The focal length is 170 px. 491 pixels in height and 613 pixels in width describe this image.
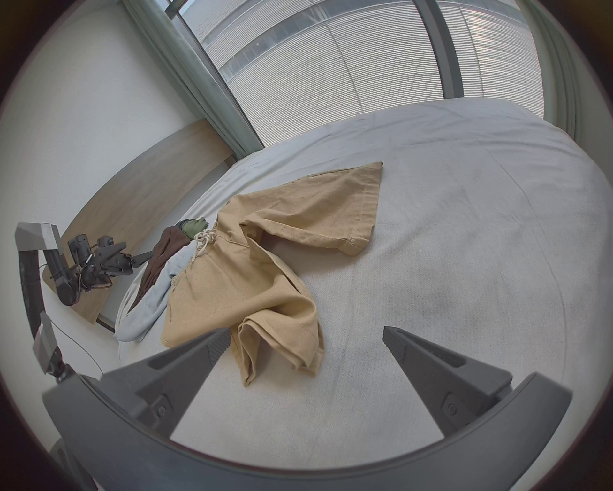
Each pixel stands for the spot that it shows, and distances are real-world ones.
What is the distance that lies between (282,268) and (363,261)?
91 mm

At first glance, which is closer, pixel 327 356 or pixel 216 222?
pixel 327 356

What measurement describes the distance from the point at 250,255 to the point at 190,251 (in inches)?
11.32

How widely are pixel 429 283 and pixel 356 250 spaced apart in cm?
8.4

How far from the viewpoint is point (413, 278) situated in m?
0.140

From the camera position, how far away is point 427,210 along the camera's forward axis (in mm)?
180

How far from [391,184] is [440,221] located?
10.9cm

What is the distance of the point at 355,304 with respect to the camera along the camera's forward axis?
0.155 m

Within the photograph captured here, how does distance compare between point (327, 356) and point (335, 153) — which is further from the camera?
point (335, 153)

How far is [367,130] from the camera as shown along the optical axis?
0.474 meters

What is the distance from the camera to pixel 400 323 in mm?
122

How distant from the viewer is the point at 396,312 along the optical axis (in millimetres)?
130

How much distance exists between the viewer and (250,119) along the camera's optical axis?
1052 millimetres

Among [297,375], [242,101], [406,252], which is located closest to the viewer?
[297,375]

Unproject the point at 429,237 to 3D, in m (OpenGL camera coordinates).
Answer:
(0.136, 0.009, -0.157)

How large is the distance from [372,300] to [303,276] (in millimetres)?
89

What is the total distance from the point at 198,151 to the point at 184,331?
4.226 feet

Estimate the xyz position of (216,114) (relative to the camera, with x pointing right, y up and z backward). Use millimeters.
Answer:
(-654, 965, -924)

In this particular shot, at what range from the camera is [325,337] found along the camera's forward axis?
146 millimetres

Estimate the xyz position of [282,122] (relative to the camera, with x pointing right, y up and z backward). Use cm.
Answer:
(-17.0, 88.2, -101.0)

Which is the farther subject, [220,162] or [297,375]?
[220,162]

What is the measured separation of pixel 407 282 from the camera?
5.54 inches

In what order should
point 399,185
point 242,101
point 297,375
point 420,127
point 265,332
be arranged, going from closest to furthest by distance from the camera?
point 265,332 → point 297,375 → point 399,185 → point 420,127 → point 242,101
